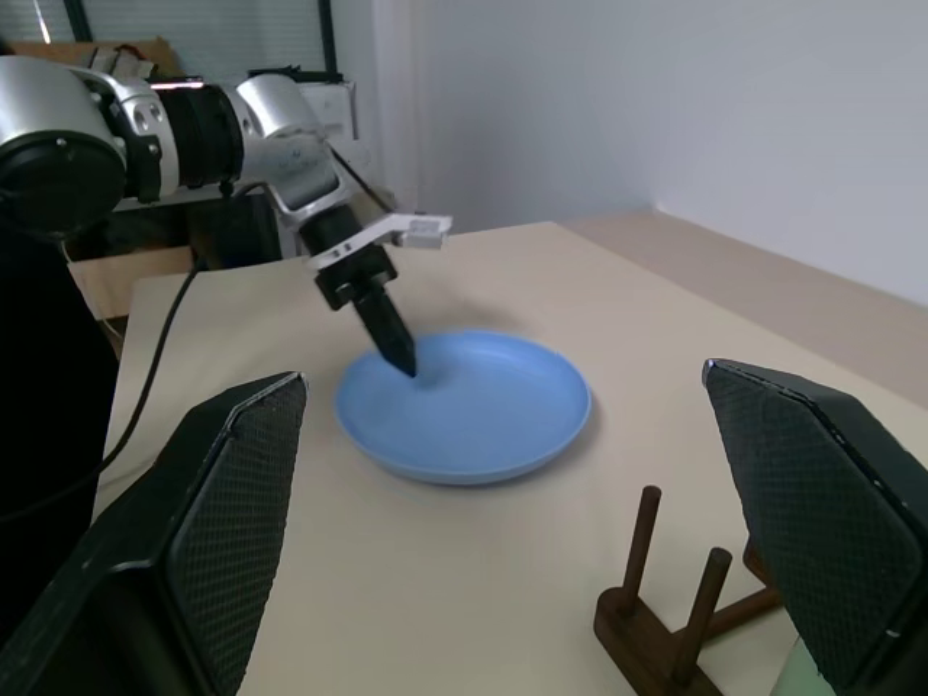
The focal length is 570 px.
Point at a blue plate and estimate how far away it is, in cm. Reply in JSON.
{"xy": [495, 405], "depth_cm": 42.8}
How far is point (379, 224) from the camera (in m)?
0.426
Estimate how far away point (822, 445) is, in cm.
7.1
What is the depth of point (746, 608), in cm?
26.9
